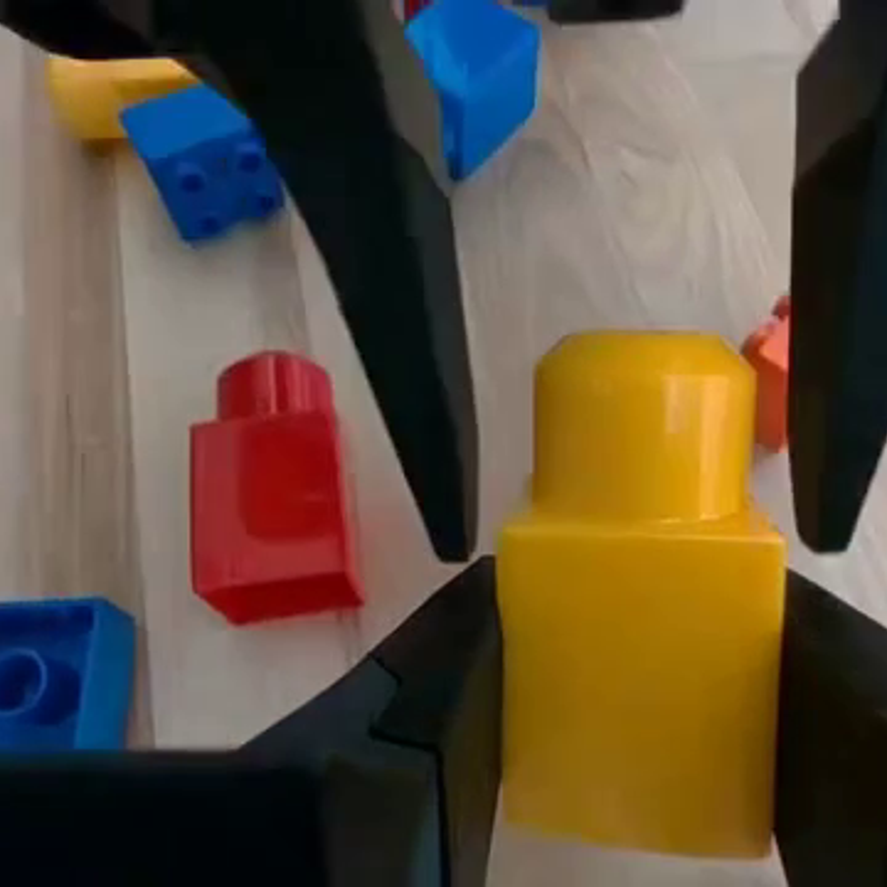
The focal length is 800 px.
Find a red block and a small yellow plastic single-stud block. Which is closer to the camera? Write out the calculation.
Red block: pixel (272, 496), depth ≈ 16.3 cm
Small yellow plastic single-stud block: pixel (644, 558), depth ≈ 8.4 cm
Comparison: 8.4 < 16.3
Answer: small yellow plastic single-stud block
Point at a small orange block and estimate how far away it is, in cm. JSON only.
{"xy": [769, 341], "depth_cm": 19.5}
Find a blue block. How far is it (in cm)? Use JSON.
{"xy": [25, 686], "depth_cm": 15.8}
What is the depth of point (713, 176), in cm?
25.3
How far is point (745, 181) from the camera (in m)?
0.253
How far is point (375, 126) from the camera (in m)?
0.087
